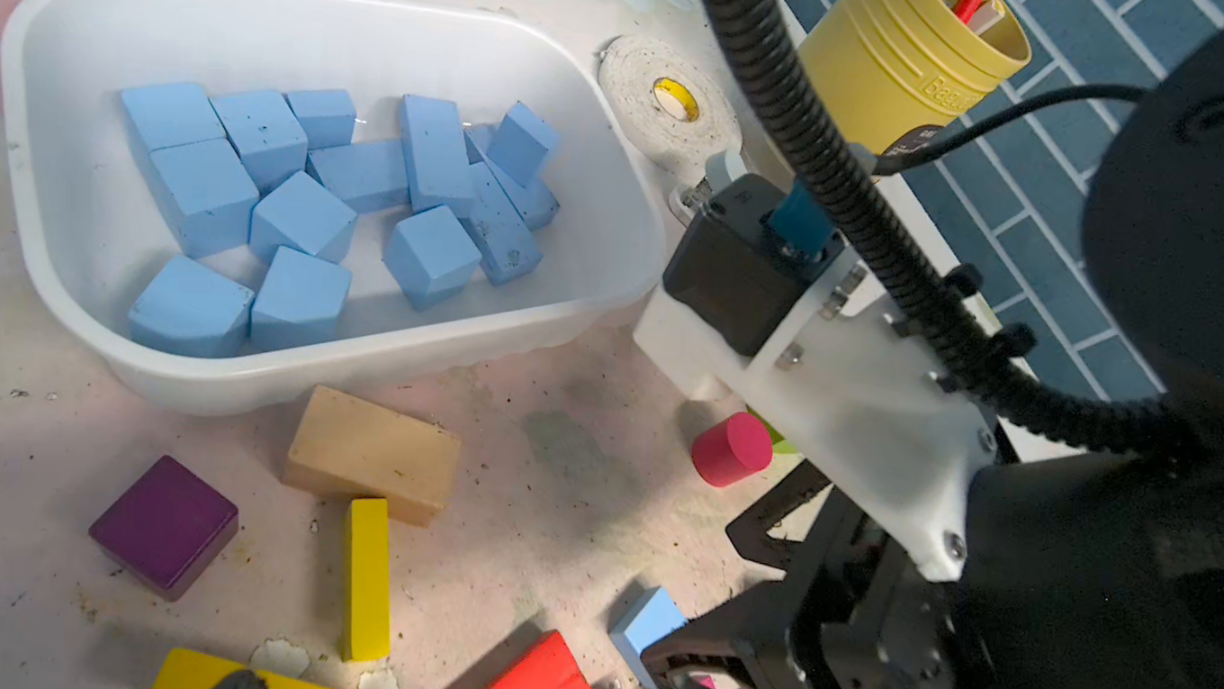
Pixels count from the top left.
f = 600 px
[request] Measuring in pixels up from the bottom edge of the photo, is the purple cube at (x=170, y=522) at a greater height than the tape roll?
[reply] No.
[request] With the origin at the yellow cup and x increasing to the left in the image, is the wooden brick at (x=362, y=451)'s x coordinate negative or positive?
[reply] Positive.
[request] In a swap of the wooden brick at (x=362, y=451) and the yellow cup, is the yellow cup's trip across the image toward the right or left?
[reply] Left.
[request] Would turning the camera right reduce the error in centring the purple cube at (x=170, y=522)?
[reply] No.
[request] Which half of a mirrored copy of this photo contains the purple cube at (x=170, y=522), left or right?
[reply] Right.
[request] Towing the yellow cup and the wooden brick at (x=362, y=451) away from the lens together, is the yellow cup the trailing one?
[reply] No.
